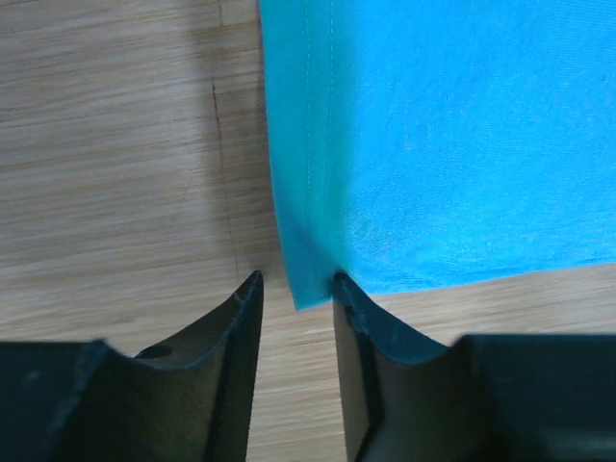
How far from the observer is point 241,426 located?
86mm

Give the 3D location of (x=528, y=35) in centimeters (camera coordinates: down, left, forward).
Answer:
(-5.4, -6.0, 10.2)

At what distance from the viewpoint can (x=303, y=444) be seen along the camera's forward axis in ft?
0.836

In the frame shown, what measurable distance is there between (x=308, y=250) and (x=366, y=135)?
49mm

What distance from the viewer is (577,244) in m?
0.154

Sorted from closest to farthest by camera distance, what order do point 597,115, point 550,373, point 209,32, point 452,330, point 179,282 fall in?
1. point 550,373
2. point 209,32
3. point 597,115
4. point 179,282
5. point 452,330

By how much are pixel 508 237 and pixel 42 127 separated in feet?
0.535

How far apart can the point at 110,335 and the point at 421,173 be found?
0.480ft

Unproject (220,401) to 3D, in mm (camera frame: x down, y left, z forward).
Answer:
(29, 15, 65)

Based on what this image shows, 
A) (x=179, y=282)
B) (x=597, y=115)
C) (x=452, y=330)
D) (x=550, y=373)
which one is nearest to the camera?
(x=550, y=373)

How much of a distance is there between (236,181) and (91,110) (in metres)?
0.045

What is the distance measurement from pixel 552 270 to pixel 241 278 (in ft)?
0.446

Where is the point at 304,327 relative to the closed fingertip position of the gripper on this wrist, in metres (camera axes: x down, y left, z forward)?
(0.025, -0.001, 0.025)

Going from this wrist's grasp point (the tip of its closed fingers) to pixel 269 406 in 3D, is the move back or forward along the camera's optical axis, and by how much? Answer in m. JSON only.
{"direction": "forward", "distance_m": 0.069}

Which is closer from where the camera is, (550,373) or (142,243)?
(550,373)

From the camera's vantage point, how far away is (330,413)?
0.230 metres

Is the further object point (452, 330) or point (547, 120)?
point (452, 330)

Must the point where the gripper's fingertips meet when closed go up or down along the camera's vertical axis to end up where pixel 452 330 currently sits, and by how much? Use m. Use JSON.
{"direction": "down", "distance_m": 0.030}

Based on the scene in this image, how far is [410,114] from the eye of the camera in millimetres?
113

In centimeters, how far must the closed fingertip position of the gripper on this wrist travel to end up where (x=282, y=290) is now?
1.2

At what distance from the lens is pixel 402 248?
0.147 metres

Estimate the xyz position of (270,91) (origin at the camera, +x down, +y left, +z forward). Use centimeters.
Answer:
(-3.9, 1.1, 10.5)

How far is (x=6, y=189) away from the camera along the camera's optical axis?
4.60 inches

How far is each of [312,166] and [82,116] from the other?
68 millimetres

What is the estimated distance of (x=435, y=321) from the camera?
0.180m

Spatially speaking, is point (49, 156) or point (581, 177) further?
point (581, 177)

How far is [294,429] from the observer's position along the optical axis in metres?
0.240
